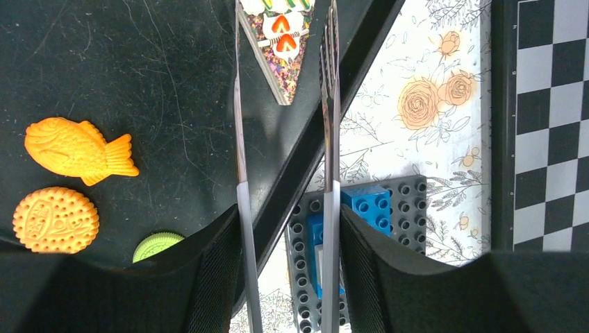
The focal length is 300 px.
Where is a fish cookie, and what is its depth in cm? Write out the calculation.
Location: (76, 149)
Edge pixels: (74, 177), (91, 123)
Span in pixels = √((91 − 74)² + (177 − 123)²) = 57 px
Actual span ≈ 3.6 cm
Distance from the camera = focal length × actual span ÷ span in pixels = 300 × 3.6 ÷ 57 = 18.9 cm
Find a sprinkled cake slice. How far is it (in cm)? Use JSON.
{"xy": [282, 41], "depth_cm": 18.2}
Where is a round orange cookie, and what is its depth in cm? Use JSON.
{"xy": [55, 220], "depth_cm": 19.4}
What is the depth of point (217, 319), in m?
0.09
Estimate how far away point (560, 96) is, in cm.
26.0
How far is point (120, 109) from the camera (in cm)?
20.0
